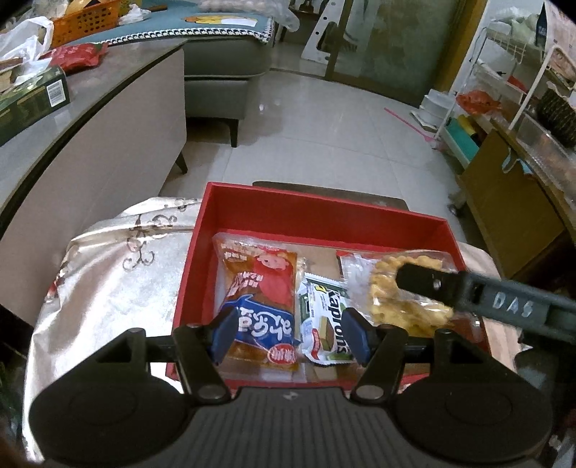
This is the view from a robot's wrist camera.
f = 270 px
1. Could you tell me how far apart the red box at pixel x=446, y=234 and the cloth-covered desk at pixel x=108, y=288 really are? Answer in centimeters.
About 38.3 centimeters, straight-line.
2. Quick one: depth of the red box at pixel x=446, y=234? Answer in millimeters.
Looks like 282 millimeters.
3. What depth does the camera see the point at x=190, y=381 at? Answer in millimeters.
Around 62 millimeters.
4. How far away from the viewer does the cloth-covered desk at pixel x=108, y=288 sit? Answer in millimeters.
Depth: 228 millimeters.
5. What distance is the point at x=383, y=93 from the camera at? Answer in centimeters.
Maybe 146.8 centimeters.
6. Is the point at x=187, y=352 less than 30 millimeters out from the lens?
nope
